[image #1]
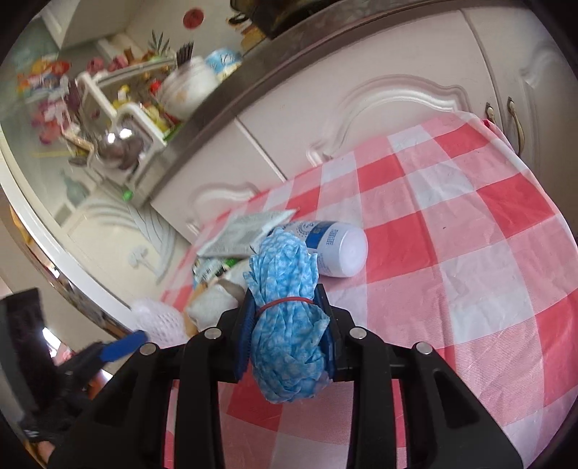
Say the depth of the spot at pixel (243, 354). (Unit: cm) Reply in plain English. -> The distance between the lens and the spot at pixel (243, 354) is 7.7 centimeters.
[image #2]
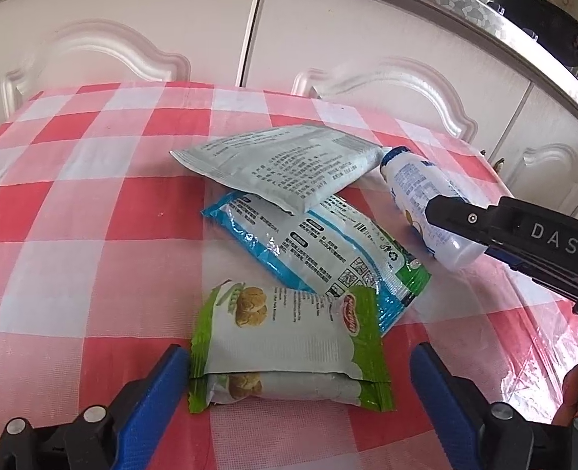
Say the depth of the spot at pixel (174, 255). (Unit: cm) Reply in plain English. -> Along the camera's viewing axis, the spot at pixel (174, 255) is 15.3 centimeters out.
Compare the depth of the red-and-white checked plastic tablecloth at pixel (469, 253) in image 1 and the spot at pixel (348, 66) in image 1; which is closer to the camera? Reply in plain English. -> Of the red-and-white checked plastic tablecloth at pixel (469, 253) in image 1 and the spot at pixel (348, 66) in image 1, nearest the camera position is the red-and-white checked plastic tablecloth at pixel (469, 253) in image 1.
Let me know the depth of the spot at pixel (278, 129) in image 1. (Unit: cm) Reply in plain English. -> The range from the camera to the spot at pixel (278, 129) in image 1 is 32.8 centimeters.
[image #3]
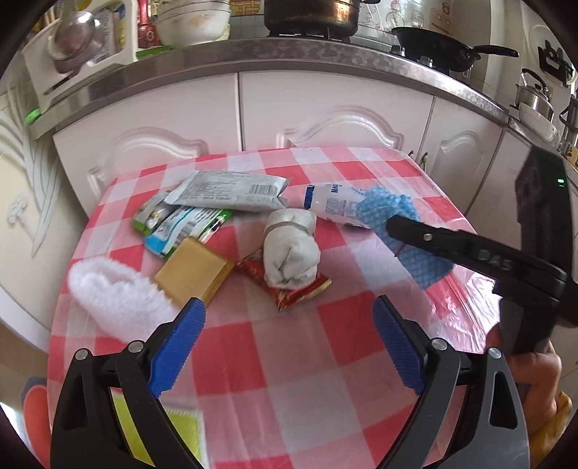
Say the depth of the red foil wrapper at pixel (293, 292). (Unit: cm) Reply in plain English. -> Seen from the camera, the red foil wrapper at pixel (293, 292) lies at a depth of 17.3 centimeters.
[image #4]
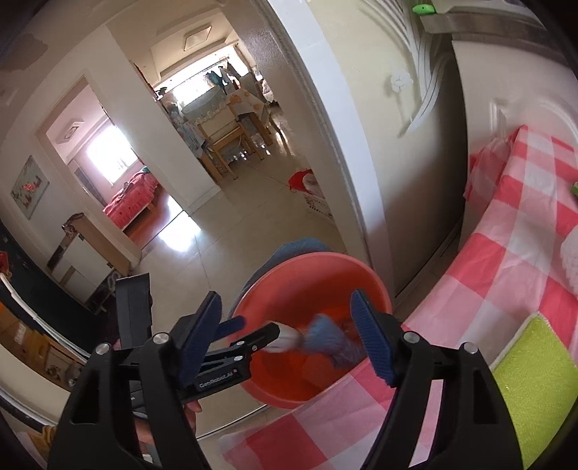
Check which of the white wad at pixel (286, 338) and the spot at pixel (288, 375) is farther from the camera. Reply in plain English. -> In this photo, of the white wad at pixel (286, 338) and the spot at pixel (288, 375), the more distant one is the spot at pixel (288, 375).
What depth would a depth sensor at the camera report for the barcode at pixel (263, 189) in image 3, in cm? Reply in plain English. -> From where the picture was taken, the barcode at pixel (263, 189) in image 3 is about 24.4 centimeters away.
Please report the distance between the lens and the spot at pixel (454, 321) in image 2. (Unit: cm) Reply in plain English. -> The distance between the lens and the spot at pixel (454, 321) in image 2 is 16.0 centimeters.
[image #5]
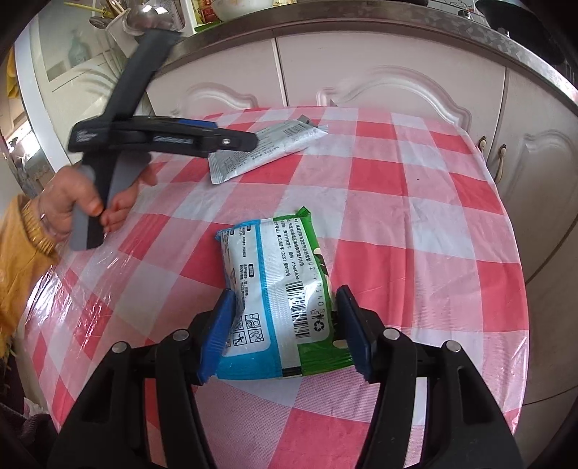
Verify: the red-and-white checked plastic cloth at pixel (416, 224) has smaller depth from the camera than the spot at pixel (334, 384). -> No
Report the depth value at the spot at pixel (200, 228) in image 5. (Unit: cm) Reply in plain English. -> The spot at pixel (200, 228) in image 5 lies at roughly 19.8 centimeters from the camera.
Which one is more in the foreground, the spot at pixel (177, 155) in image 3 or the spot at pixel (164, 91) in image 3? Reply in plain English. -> Of the spot at pixel (177, 155) in image 3 and the spot at pixel (164, 91) in image 3, nearest the camera position is the spot at pixel (164, 91) in image 3.
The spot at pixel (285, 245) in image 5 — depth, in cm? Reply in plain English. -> The depth of the spot at pixel (285, 245) in image 5 is 13.6 centimeters.
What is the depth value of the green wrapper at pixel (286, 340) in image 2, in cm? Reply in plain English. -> The green wrapper at pixel (286, 340) in image 2 is at a depth of 11.1 centimeters.
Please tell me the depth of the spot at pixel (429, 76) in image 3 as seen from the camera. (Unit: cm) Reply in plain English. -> The scene depth at the spot at pixel (429, 76) in image 3 is 28.6 centimeters.
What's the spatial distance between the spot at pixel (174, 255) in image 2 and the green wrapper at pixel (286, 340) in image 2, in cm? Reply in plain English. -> The distance from the spot at pixel (174, 255) in image 2 to the green wrapper at pixel (286, 340) in image 2 is 7.6 centimeters.
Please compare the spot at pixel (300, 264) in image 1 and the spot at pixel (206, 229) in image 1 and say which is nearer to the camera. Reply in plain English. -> Of the spot at pixel (300, 264) in image 1 and the spot at pixel (206, 229) in image 1, the lower depth value goes to the spot at pixel (300, 264) in image 1.
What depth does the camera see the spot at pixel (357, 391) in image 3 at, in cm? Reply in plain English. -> The spot at pixel (357, 391) in image 3 sits 13.4 centimeters from the camera.
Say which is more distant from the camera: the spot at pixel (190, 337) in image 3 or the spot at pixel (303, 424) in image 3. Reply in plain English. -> Of the spot at pixel (190, 337) in image 3 and the spot at pixel (303, 424) in image 3, the one farther from the camera is the spot at pixel (303, 424) in image 3.
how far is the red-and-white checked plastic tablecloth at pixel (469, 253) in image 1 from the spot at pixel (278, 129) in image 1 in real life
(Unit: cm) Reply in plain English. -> The estimated distance from the red-and-white checked plastic tablecloth at pixel (469, 253) in image 1 to the spot at pixel (278, 129) in image 1 is 31.5 centimeters.
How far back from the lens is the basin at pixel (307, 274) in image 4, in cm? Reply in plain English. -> In camera coordinates, the basin at pixel (307, 274) in image 4 has a depth of 35.0 centimeters.
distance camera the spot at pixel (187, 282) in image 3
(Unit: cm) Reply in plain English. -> The spot at pixel (187, 282) in image 3 has a depth from the camera of 18.0 centimeters.
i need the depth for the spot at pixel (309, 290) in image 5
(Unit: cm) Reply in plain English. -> The distance between the camera and the spot at pixel (309, 290) in image 5 comes out to 11.4 centimeters.
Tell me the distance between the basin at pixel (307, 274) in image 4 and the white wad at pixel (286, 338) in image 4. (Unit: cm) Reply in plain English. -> The actual distance between the basin at pixel (307, 274) in image 4 and the white wad at pixel (286, 338) in image 4 is close to 13.7 centimeters.
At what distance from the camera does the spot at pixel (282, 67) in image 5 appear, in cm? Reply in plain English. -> In camera coordinates, the spot at pixel (282, 67) in image 5 has a depth of 32.6 centimeters.
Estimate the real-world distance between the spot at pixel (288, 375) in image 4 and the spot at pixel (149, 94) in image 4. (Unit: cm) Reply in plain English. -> The distance separating the spot at pixel (288, 375) in image 4 and the spot at pixel (149, 94) in image 4 is roughly 221.4 centimeters.
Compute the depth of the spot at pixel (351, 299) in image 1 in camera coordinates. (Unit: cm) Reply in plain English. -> Looking through the camera, the spot at pixel (351, 299) in image 1 is about 15.3 centimeters away.
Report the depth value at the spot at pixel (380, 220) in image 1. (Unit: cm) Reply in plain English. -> The scene depth at the spot at pixel (380, 220) in image 1 is 18.6 centimeters.
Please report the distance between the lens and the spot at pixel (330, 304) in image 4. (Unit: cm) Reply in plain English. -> The spot at pixel (330, 304) in image 4 sits 42.5 centimeters from the camera.
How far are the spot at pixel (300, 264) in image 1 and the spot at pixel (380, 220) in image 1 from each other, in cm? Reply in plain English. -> Measured point to point, the spot at pixel (300, 264) in image 1 and the spot at pixel (380, 220) in image 1 are 10.9 centimeters apart.
